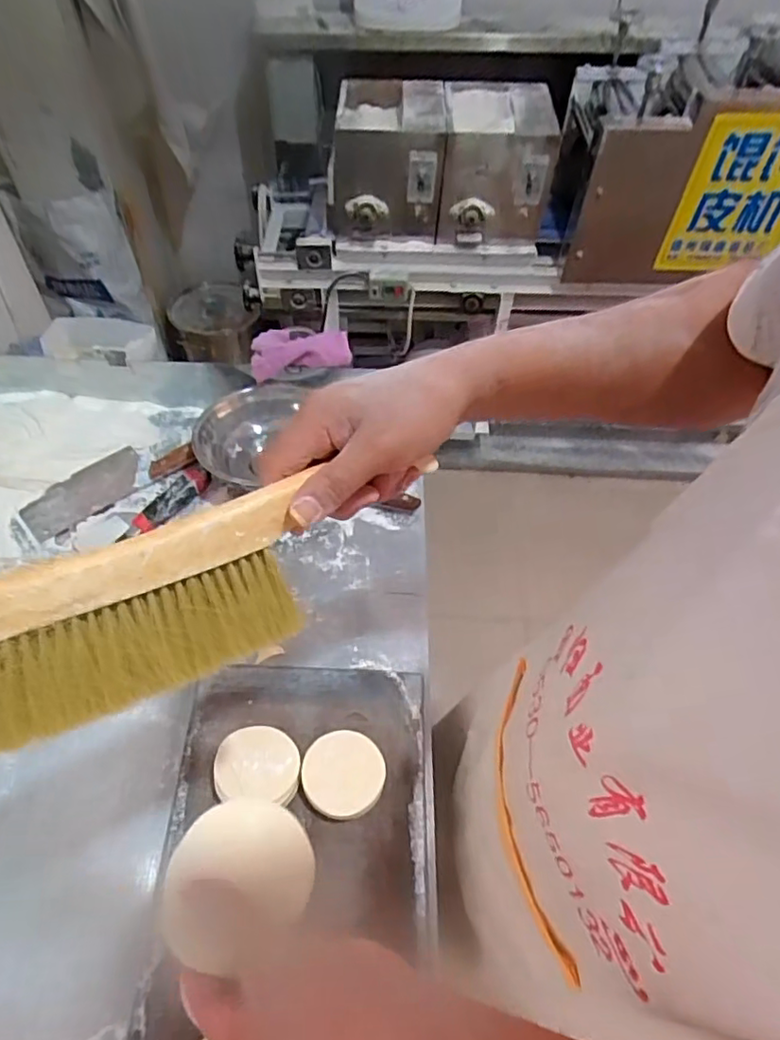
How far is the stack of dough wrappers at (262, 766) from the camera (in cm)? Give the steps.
Endpoints: (213, 766), (301, 766)
Actual span ~ 9.5 cm
Span in the image = 301 - 213 = 88 px
Focal length ~ 590 px
Depth = focal length * actual span / span in the image = 590 * 9.5 / 88 = 63.7 cm
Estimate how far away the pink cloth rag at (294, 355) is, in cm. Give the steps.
Endpoints: (250, 360), (348, 343)
Actual span ~ 15.4 cm
Span in the image = sqrt((348 - 250)**2 + (360 - 343)**2) = 99 px
Depth = focal length * actual span / span in the image = 590 * 15.4 / 99 = 91.8 cm
